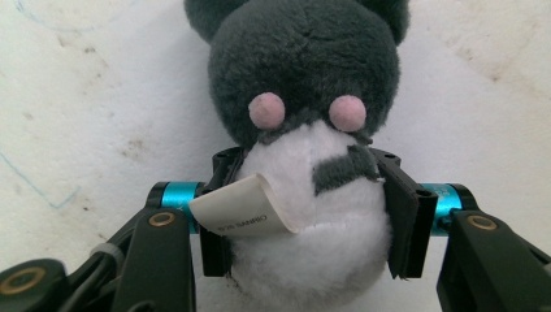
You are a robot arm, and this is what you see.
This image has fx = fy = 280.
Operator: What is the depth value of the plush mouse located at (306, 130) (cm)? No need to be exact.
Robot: The plush mouse located at (306, 130) is at a depth of 7 cm.
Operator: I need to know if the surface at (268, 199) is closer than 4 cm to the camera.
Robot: No
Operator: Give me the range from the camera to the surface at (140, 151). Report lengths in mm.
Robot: Along the camera's viewing axis, the surface at (140, 151) is 127 mm out.
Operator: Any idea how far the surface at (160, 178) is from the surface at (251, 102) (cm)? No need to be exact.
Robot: distance from the surface at (160, 178) to the surface at (251, 102) is roughly 8 cm
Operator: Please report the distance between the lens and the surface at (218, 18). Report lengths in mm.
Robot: From where the picture was taken, the surface at (218, 18) is about 86 mm away.
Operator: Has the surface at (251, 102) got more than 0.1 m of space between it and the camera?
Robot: No
